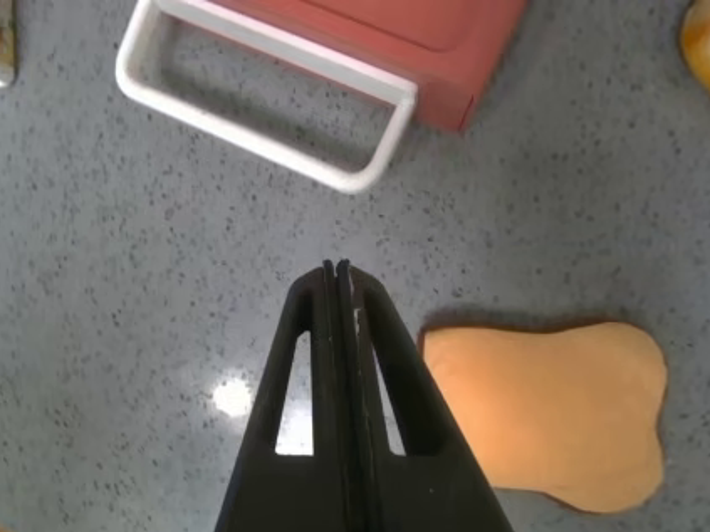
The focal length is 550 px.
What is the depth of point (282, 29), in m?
0.246
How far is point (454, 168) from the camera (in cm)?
29.2
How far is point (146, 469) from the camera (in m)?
0.339
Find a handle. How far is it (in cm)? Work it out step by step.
Position in the image: (259, 145)
Edges: (124, 33), (396, 144)
Size in pixels = sqrt((396 - 124)^2 + (144 - 33)^2) = 294 px
True size: about 15.1 cm
Distance from the camera = focal length * true size / size in pixels = 550 * 15.1 / 294 = 28.2 cm
